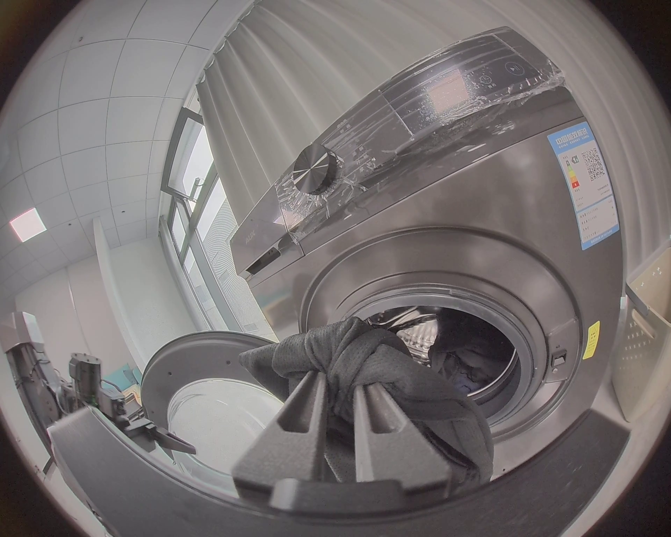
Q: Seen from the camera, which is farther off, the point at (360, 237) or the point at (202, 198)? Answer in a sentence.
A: I think the point at (202, 198).
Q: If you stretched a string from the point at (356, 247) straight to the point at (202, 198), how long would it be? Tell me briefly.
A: Somewhere around 235.2 cm.
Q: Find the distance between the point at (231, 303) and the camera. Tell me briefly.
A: Roughly 215.8 cm from the viewpoint.
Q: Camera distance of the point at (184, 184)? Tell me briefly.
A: Looks like 198.4 cm.
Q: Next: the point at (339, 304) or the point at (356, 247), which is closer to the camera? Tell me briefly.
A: the point at (356, 247)
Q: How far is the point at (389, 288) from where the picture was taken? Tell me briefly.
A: About 21.9 cm from the camera.
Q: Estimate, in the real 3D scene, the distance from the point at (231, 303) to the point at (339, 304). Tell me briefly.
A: roughly 236.6 cm
